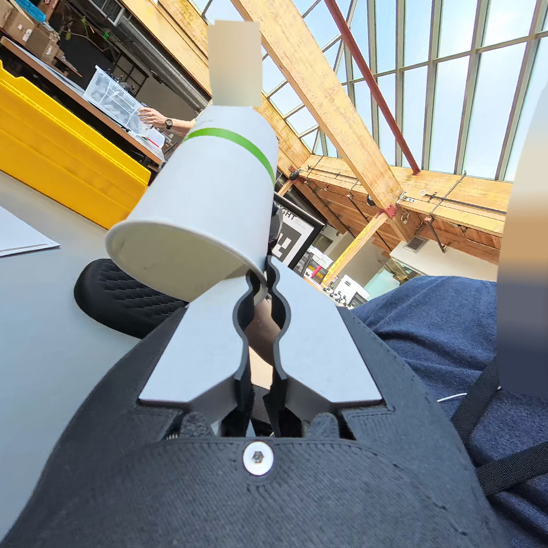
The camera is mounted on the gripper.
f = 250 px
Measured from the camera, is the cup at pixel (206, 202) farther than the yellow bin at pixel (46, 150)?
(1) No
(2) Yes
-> (1)
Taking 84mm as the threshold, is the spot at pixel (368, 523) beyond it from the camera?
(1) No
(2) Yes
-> (1)
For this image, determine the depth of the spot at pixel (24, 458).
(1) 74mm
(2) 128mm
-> (2)
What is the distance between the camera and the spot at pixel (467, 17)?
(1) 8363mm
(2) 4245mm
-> (2)
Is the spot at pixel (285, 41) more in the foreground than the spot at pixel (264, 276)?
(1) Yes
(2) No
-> (2)
